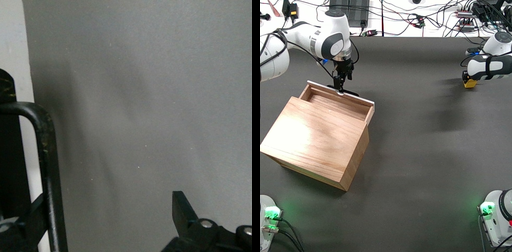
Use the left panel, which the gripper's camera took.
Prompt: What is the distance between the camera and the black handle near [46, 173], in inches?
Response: approx. 5.0 in

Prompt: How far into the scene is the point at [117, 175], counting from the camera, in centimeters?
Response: approx. 29.2 cm

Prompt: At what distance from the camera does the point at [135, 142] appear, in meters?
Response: approx. 0.278 m

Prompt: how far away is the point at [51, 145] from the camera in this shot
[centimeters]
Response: approx. 12.7 cm

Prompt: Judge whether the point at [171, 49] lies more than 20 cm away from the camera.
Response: yes

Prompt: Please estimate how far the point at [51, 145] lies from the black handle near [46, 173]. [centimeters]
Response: approx. 1.8 cm

